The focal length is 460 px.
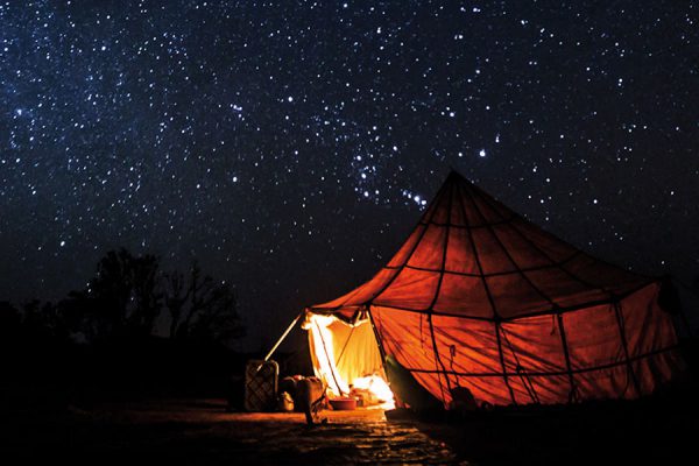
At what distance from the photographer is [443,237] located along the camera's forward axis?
900 centimetres

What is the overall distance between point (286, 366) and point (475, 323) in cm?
632

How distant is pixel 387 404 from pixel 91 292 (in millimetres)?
23840

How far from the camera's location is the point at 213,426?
5844 mm

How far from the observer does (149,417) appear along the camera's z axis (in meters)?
7.02

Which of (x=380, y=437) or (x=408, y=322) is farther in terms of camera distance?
(x=408, y=322)

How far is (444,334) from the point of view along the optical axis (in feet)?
25.1

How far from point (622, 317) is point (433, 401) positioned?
327 cm

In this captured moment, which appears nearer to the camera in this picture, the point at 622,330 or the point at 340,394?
the point at 622,330

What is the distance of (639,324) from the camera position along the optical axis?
7.32m

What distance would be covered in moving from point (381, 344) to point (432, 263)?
2.02 m

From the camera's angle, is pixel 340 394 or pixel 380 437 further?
pixel 340 394

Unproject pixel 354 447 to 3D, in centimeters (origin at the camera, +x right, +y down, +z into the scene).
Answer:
(5, 196, 419)

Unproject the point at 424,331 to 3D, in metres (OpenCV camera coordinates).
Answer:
(1.27, 1.66, 7.74)

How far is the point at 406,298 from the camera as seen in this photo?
8.04 meters

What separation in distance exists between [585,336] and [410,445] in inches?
176

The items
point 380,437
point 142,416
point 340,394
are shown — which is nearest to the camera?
point 380,437

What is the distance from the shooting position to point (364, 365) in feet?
35.8

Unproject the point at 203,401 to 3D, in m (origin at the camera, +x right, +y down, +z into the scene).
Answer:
(-3.30, 3.80, 10.36)

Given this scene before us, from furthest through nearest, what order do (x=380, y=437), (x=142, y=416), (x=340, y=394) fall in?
(x=340, y=394), (x=142, y=416), (x=380, y=437)

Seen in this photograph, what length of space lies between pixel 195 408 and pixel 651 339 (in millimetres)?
7990

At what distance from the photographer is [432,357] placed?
25.2 ft

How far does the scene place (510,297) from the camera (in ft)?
25.5
